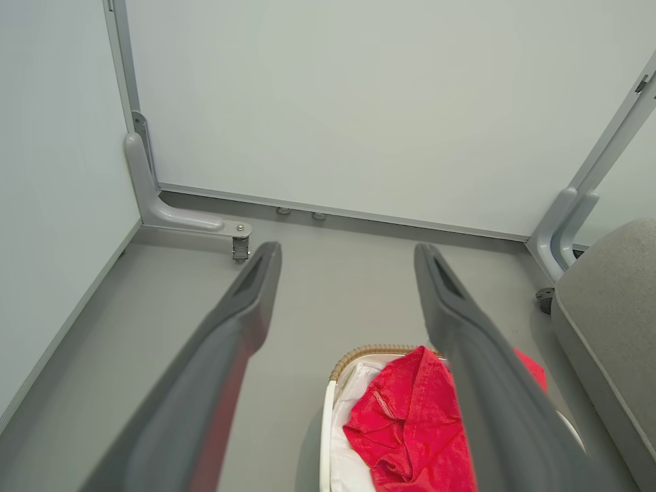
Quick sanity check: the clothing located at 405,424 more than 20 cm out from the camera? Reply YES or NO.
YES
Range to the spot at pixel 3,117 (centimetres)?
31.3 cm or so.
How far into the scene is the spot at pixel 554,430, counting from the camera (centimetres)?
5.4 cm or so.
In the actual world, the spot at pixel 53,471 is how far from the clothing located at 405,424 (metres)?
Roughly 0.451 m.
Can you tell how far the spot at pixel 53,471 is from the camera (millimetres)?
Depth: 410 mm.
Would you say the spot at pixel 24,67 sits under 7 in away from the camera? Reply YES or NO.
NO
